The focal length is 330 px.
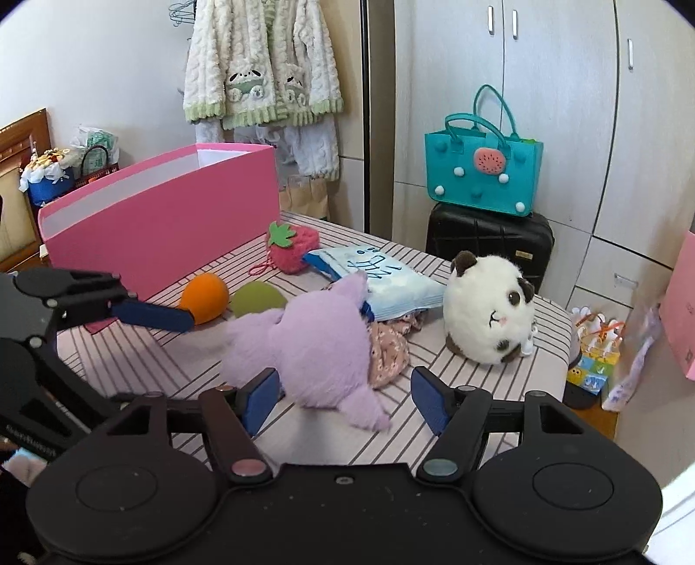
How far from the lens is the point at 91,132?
33.98 inches

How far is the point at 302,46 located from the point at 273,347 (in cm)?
111.9

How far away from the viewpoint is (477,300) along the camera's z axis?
0.19 m

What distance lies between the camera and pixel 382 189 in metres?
1.28

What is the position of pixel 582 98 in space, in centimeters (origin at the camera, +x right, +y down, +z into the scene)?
(63.5, -53.8, 55.5)

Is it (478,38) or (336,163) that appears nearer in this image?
(478,38)

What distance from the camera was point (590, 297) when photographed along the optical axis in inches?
32.53

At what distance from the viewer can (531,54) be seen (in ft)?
1.86

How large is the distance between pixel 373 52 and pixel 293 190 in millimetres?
613

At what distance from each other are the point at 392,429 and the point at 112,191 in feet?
1.51

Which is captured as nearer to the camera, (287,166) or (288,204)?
(288,204)

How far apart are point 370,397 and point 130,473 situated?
0.14m

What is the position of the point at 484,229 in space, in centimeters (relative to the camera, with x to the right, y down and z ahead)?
(34.7, -17.6, 73.3)

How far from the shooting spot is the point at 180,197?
27.6 cm

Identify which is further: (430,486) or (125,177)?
(125,177)

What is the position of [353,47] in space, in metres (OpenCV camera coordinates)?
(0.035, -0.916, 0.908)

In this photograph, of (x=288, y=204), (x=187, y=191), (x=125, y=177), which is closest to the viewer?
(x=187, y=191)

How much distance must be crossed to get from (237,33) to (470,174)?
2.655 ft

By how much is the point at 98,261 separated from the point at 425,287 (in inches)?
11.10

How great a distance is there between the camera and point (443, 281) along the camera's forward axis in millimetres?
298

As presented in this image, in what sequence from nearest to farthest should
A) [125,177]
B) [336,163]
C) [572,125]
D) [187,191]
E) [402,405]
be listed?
1. [402,405]
2. [187,191]
3. [125,177]
4. [572,125]
5. [336,163]

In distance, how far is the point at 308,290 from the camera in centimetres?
28.9

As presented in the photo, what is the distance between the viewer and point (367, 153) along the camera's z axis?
2.666 ft
